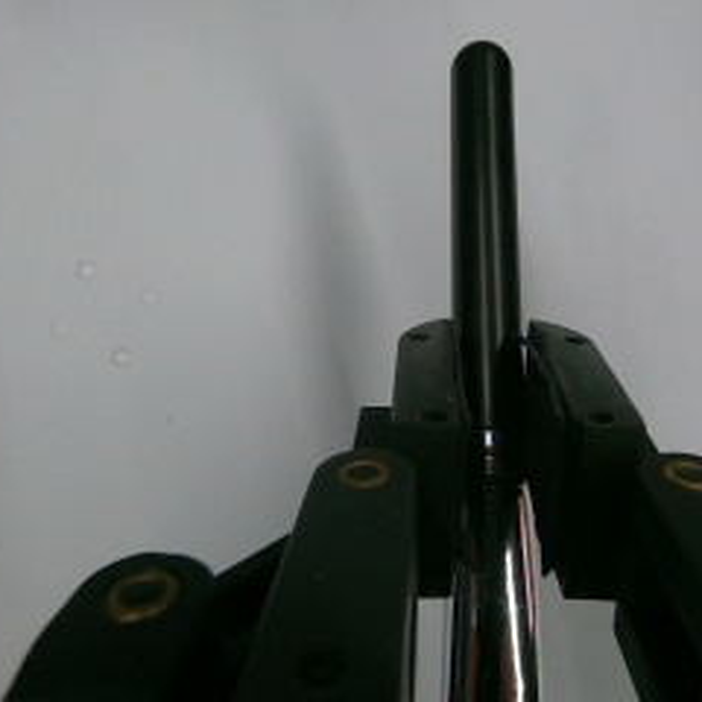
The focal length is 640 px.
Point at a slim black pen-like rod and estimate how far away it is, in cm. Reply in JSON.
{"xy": [484, 182], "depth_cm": 9.6}
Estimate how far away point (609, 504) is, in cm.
7.3
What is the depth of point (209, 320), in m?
0.147
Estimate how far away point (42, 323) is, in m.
0.140
